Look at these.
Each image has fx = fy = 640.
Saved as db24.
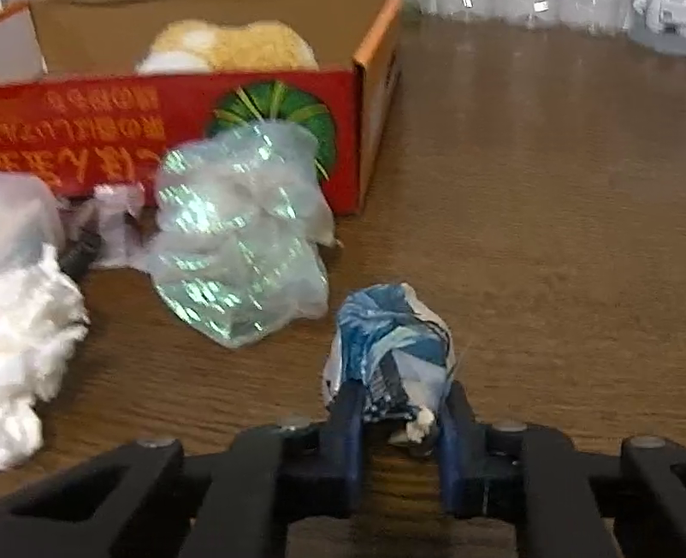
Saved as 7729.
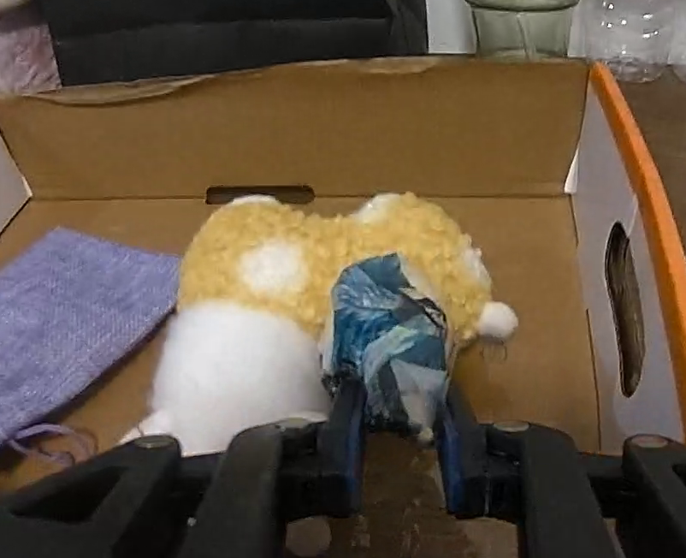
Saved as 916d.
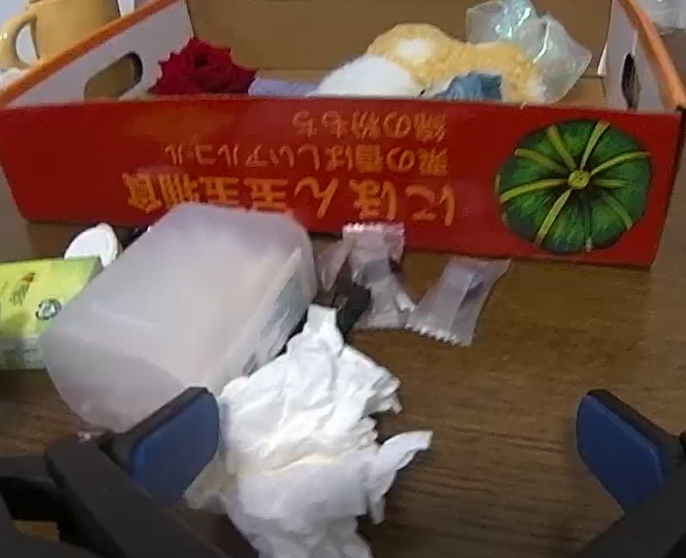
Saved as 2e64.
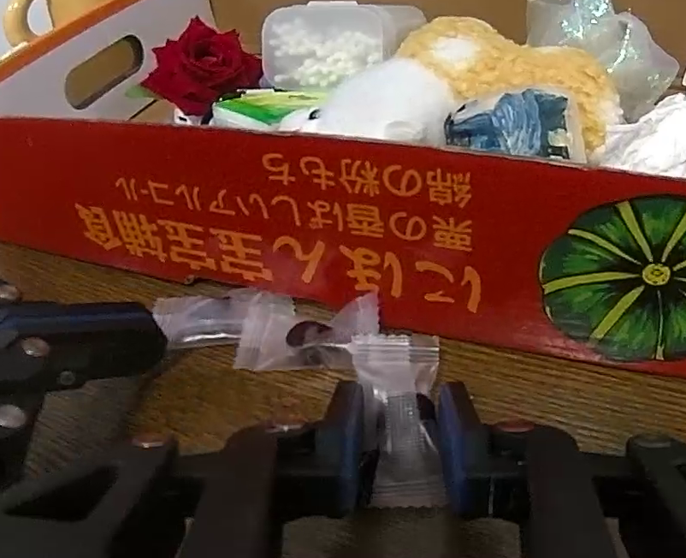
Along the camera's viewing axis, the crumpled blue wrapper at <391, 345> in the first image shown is 137mm out.
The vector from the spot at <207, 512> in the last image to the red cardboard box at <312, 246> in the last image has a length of 124mm.
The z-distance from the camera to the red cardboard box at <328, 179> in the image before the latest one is 253mm.
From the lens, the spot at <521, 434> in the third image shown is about 186mm away.
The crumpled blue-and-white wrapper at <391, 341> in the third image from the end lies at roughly 134mm from the camera.
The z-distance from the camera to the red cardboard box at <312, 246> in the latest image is 190mm.
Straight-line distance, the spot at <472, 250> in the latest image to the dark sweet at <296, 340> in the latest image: 64mm.
